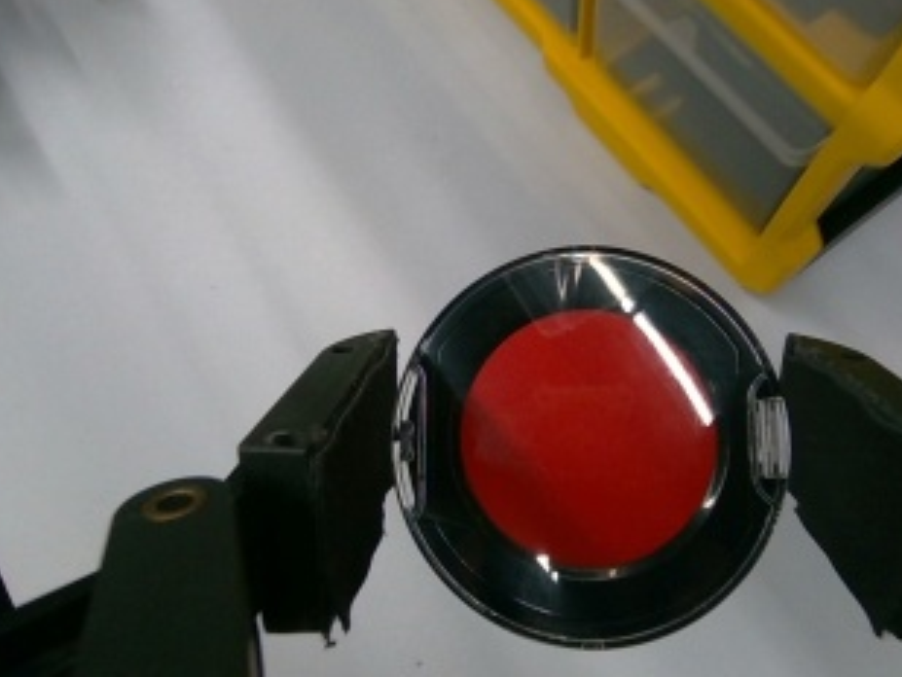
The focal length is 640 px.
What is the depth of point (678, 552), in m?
0.08
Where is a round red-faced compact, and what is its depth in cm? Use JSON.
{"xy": [591, 421], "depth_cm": 8.5}
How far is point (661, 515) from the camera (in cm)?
8.2
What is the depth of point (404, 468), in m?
0.09
